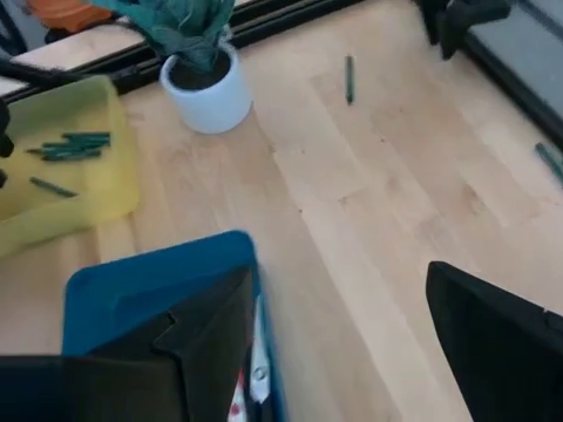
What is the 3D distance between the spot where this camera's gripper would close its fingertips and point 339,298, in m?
0.283

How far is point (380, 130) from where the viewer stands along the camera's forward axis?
0.467m

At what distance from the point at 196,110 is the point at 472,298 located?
0.448 m

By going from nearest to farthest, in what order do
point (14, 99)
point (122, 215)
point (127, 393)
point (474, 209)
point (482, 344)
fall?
1. point (127, 393)
2. point (482, 344)
3. point (474, 209)
4. point (122, 215)
5. point (14, 99)

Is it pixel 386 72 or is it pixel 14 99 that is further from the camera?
pixel 14 99

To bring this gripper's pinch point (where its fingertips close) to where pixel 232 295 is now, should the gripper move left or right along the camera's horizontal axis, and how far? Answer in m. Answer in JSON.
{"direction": "left", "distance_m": 0.027}

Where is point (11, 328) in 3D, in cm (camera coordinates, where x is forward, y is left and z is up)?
(42.4, 29.2, -12.8)

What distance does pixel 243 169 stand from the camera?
0.474m

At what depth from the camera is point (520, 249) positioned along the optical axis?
0.371m

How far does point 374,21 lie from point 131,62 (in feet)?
1.223

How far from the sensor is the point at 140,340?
0.064 metres

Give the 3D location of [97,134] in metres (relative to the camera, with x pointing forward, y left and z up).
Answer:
(0.528, 0.249, 0.104)

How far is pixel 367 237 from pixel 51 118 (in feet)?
1.492

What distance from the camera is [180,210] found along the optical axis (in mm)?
461

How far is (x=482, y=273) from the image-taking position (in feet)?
1.202

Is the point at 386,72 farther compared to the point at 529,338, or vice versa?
the point at 386,72

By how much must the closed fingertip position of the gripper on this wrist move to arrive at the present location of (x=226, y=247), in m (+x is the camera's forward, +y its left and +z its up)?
(0.268, 0.069, -0.017)

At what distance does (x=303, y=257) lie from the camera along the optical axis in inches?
16.00

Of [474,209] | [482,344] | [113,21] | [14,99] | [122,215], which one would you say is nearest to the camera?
[482,344]

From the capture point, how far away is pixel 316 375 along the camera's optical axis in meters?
0.349

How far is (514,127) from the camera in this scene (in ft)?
1.436

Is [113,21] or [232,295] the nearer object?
[232,295]

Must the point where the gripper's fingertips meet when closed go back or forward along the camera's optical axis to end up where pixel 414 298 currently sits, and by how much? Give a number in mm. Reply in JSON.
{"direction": "forward", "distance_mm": 258}

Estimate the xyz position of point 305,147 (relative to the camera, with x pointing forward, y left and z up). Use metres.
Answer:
(0.474, -0.031, 0.080)

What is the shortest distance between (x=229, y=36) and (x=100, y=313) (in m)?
0.416

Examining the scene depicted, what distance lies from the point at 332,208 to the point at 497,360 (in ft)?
1.178

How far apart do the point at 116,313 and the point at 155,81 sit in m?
0.344
